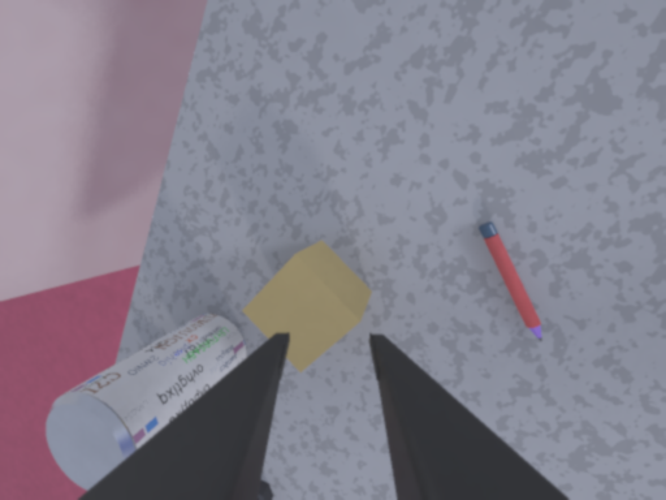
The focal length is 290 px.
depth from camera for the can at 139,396 Approximately 17.2 cm.
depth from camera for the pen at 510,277 Approximately 19.6 cm.
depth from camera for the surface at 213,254 Approximately 26.3 cm.
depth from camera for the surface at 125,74 Approximately 51.3 cm.
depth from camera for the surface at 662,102 Approximately 16.7 cm.
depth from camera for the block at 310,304 Approximately 18.3 cm.
